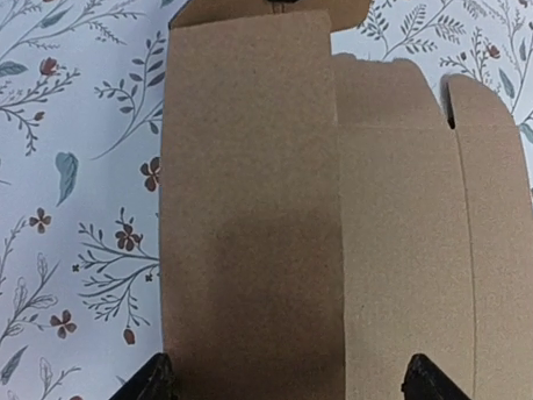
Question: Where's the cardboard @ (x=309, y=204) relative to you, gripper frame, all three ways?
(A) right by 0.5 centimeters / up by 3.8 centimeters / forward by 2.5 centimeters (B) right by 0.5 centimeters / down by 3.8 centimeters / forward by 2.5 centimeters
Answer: (A) right by 0.5 centimeters / up by 3.8 centimeters / forward by 2.5 centimeters

